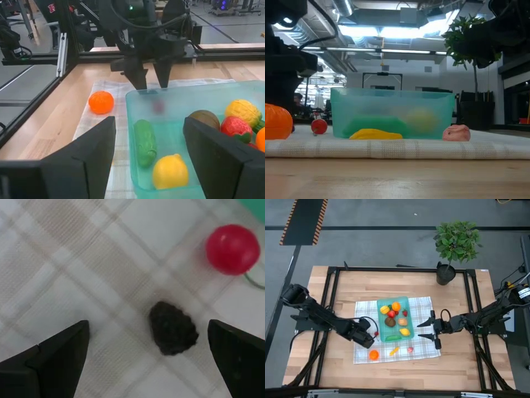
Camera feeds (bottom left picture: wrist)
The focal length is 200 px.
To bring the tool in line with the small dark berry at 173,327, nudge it right.
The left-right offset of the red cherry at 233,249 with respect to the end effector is 4.2 centimetres right.
